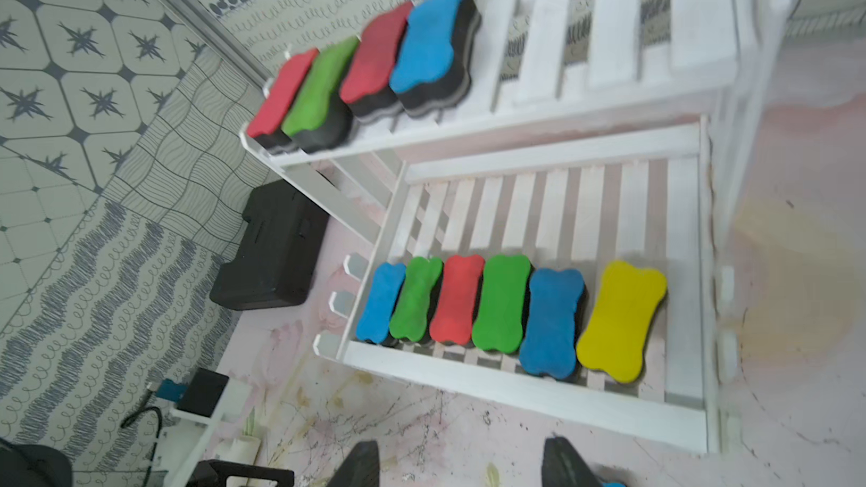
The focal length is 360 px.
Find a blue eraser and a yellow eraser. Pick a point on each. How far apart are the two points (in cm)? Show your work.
Blue eraser: pixel (551, 323), depth ≈ 24.2 cm
Yellow eraser: pixel (621, 321), depth ≈ 22.4 cm
Difference across the image ≈ 3.9 cm
Depth difference = 24.2 - 22.4 = 1.8 cm
Total distance = √(difference across the image² + depth difference²) = √(3.9² + 1.8²) = 4.3 cm
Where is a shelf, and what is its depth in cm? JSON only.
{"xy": [683, 283], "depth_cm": 23.4}
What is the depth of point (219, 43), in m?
0.664
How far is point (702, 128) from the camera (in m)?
0.263
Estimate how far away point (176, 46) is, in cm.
62.1
